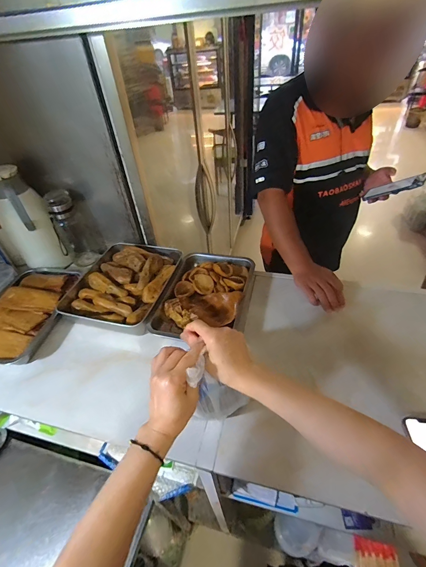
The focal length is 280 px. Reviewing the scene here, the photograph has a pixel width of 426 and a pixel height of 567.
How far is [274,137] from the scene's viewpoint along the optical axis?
0.751 metres

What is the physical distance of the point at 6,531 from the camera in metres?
0.610

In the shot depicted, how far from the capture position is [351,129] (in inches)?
31.72

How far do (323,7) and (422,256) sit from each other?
183.8 cm

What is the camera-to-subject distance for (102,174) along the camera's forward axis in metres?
0.743

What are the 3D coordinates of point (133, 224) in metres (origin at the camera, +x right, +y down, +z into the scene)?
(-0.234, -0.174, 0.831)

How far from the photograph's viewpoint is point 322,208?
100.6cm

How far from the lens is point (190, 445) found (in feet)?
1.593

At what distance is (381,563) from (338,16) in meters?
1.563

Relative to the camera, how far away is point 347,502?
1.374 feet

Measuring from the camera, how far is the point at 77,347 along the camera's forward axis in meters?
0.654

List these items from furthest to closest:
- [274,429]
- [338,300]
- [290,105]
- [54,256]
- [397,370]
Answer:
1. [54,256]
2. [290,105]
3. [338,300]
4. [397,370]
5. [274,429]

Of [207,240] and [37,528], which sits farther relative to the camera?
[207,240]

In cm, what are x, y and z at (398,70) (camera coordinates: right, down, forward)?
(41.4, -47.5, 62.6)

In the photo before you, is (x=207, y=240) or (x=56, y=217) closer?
(x=56, y=217)

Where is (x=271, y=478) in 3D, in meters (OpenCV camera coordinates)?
(0.095, 0.318, 0.458)

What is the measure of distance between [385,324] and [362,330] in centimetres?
6.0

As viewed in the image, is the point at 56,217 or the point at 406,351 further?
the point at 56,217

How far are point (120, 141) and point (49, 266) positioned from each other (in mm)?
417

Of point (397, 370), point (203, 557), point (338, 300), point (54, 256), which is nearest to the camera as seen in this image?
point (397, 370)

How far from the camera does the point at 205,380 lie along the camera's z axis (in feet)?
1.438

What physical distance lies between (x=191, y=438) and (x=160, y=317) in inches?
11.08

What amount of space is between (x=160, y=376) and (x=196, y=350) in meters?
0.064
